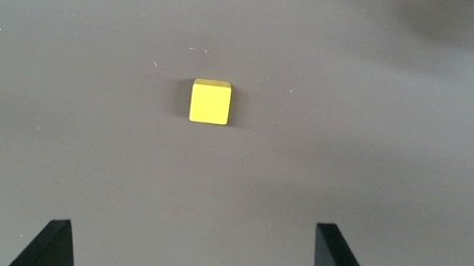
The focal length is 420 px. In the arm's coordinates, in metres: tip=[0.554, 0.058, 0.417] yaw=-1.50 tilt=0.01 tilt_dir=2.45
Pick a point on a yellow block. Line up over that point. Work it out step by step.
Yellow block: pixel (212, 94)
Spot straight below the gripper: (216, 93)
Offset right in the image ~ -0.006 m
Offset up in the image ~ -0.002 m
Image right, in the arm's axes = (cos(yaw), sin(yaw)) = (cos(-1.50), sin(-1.50)) = (0.071, -0.997)
Image up, in the arm's axes = (-sin(yaw), cos(yaw)) = (0.997, 0.071)
Move = offset right * image right + offset up * image up = -0.006 * (0.071, -0.997) + (-0.002) * (0.997, 0.071) = (-0.002, 0.006) m
New position = tip + move = (0.554, 0.058) + (-0.002, 0.006) = (0.552, 0.064) m
Length of the move = sqrt((-0.002)**2 + 0.006**2) = 0.006 m
Lined up already (within 0.02 m)? 0.006 < 0.02, so yes
